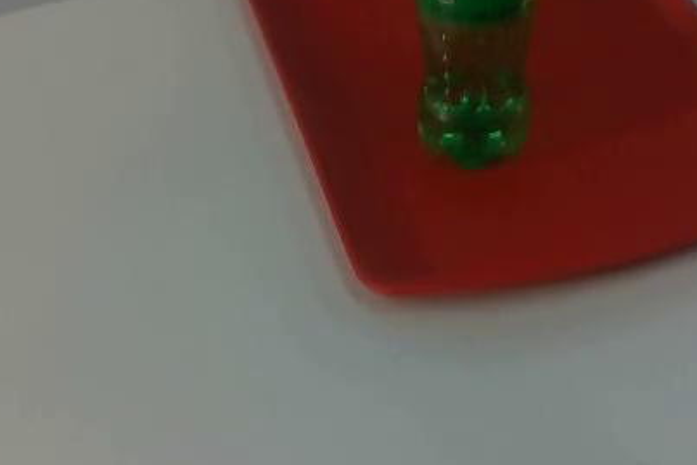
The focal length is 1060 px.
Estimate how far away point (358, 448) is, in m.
0.476
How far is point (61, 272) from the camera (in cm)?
55.5
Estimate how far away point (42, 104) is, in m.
0.646
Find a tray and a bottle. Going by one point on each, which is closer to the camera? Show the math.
Tray: pixel (649, 118), depth: about 60.5 cm
Bottle: pixel (479, 49), depth: about 53.0 cm
Compare the depths: 53.0 < 60.5
Closer: bottle
